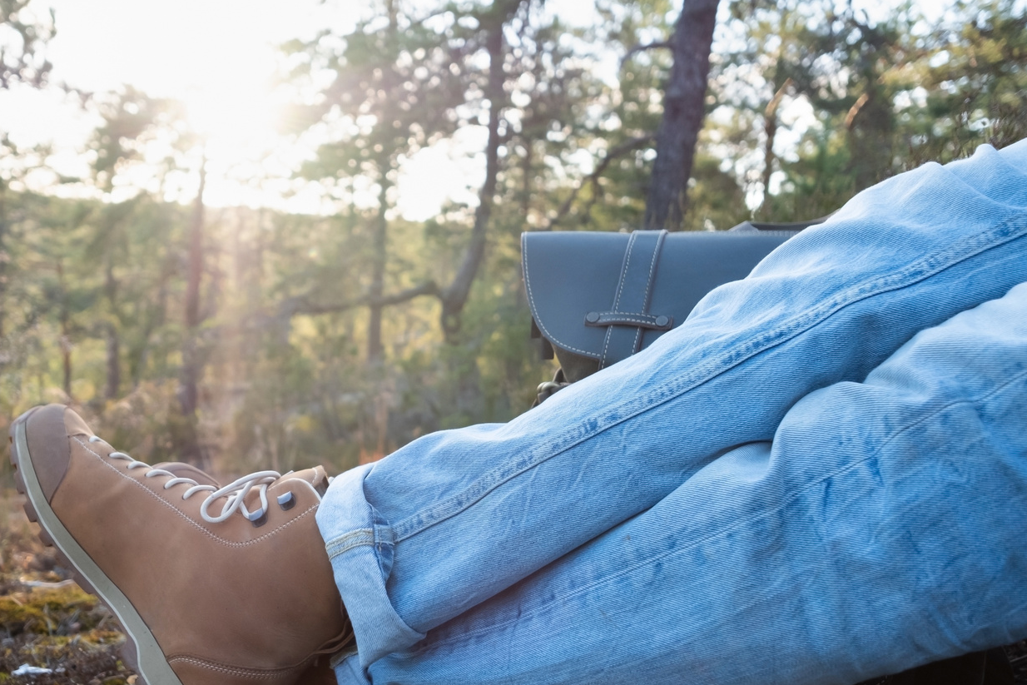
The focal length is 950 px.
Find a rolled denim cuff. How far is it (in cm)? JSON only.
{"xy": [362, 567], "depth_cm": 64.1}
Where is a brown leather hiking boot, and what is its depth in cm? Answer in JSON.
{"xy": [187, 573], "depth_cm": 71.9}
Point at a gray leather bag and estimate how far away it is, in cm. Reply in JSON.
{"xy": [629, 285], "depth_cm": 86.6}
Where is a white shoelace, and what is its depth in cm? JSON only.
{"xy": [210, 489], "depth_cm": 77.6}
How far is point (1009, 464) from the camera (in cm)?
48.7
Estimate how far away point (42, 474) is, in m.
0.80
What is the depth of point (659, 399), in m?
0.60
